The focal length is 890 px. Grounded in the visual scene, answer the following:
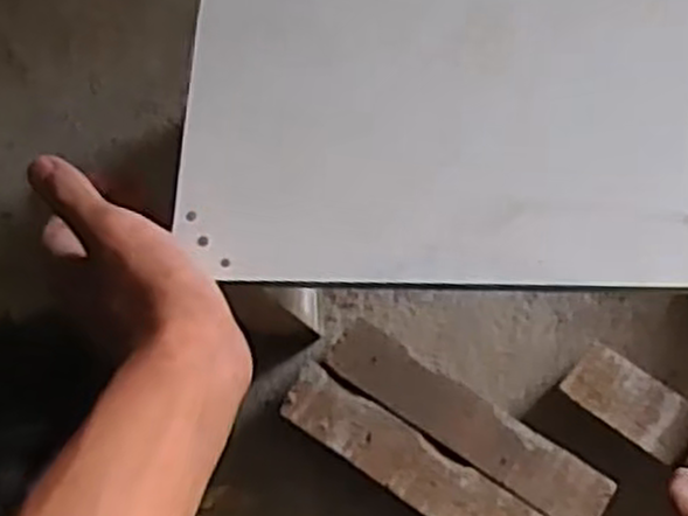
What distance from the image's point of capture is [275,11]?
1.494 feet

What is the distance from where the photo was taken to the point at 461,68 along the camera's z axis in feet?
1.453

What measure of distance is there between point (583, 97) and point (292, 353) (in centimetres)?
28.7

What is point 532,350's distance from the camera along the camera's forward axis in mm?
603

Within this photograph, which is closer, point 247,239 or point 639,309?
point 247,239

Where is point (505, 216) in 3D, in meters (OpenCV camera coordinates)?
(0.078, -0.020, 0.417)

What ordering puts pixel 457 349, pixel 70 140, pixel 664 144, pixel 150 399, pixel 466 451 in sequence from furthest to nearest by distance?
pixel 70 140 > pixel 457 349 > pixel 466 451 > pixel 664 144 > pixel 150 399

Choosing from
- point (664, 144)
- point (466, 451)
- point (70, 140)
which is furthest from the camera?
point (70, 140)

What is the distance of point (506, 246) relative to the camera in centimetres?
41.0

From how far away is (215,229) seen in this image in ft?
1.406

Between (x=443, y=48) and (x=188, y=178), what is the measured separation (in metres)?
0.142

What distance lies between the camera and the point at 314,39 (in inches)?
17.80

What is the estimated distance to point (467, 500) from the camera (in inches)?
21.22

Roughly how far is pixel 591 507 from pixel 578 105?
254 millimetres

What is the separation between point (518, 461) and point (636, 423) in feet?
0.253

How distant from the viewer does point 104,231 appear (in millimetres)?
393

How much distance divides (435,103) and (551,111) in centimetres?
5.9

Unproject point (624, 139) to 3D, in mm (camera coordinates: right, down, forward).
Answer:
(138, -58, 417)

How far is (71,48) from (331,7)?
34.9cm

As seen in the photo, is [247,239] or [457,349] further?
[457,349]

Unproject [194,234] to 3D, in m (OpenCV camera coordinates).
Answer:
(-0.068, -0.012, 0.428)

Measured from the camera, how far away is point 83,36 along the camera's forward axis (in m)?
0.734
